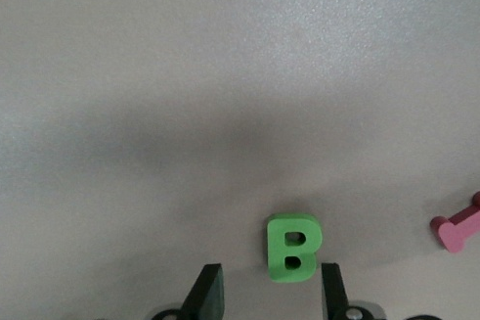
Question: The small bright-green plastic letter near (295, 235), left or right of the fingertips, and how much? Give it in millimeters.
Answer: 11 millimeters to the right

